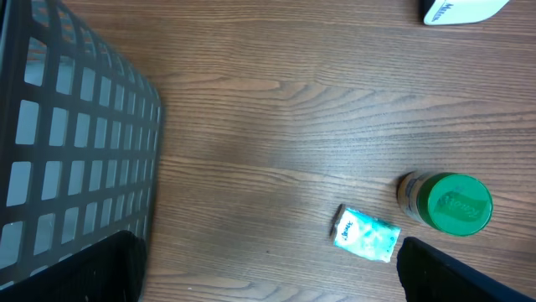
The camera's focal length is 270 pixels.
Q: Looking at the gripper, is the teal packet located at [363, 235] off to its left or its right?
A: My answer: right.
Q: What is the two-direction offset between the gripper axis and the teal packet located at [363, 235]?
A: Shift 120 mm to the right and 173 mm down.
